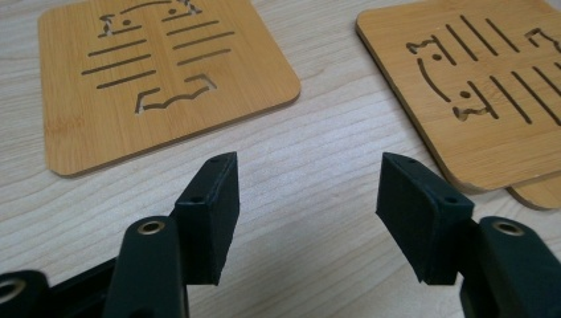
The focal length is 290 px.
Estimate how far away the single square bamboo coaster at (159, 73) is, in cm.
17.6
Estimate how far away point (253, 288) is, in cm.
11.9
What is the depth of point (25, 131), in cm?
15.4
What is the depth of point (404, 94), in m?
0.165
